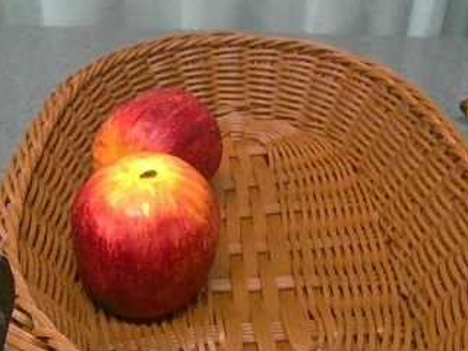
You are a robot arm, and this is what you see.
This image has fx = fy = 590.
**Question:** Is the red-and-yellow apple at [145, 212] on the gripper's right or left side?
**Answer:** Left!

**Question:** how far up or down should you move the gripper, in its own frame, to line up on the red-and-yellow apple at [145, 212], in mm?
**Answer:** Move the gripper 76 mm down.

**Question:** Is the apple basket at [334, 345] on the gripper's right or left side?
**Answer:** Right!

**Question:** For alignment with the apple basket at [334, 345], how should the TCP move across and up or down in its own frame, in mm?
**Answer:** It's 52 mm right and 135 mm down.

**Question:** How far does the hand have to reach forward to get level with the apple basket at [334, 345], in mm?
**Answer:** Around 98 mm to go.

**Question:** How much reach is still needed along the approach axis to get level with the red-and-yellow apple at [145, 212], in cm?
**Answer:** Something like 11.5 cm.

